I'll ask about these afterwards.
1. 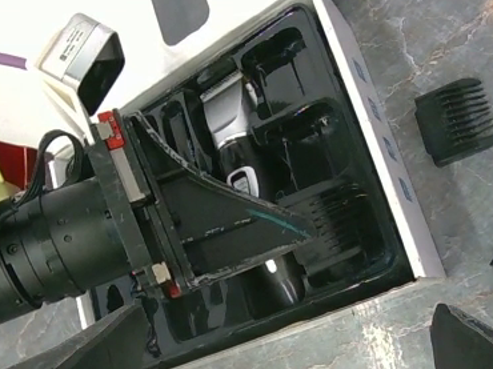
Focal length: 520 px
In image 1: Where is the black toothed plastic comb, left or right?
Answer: right
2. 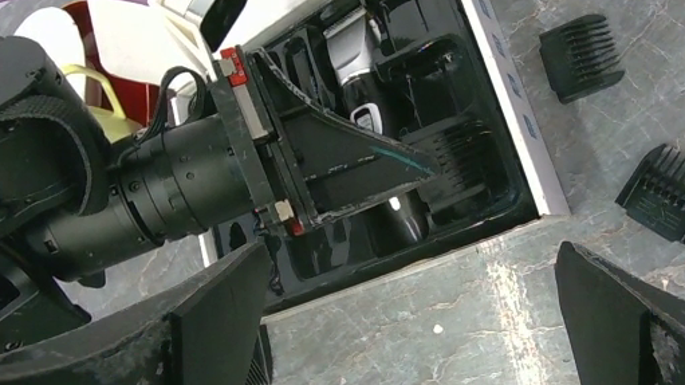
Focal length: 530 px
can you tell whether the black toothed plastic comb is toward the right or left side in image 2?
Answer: right
